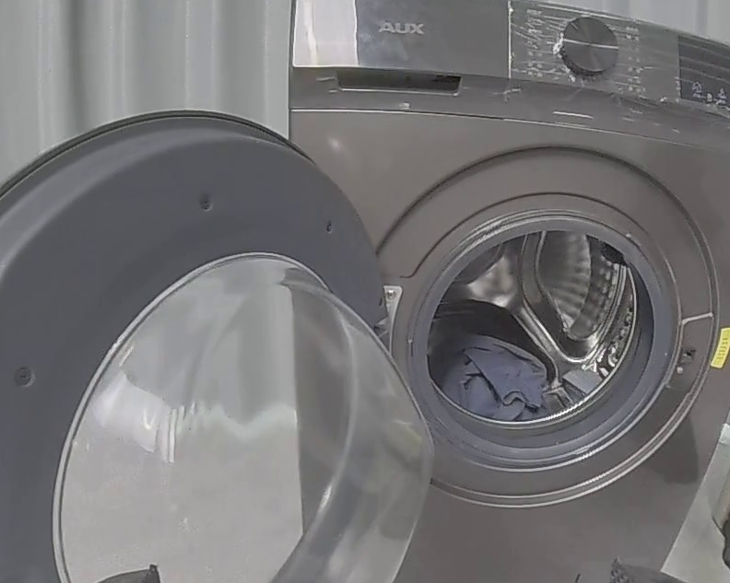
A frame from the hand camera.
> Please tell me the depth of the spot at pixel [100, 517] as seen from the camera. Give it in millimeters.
209 mm
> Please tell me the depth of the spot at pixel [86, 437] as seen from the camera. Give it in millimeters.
205 mm
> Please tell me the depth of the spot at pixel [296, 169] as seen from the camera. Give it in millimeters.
324 mm
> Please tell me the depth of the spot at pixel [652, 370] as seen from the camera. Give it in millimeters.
542 mm
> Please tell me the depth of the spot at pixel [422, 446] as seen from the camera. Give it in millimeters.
385 mm
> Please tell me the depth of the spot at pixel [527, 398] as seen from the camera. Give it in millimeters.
708 mm
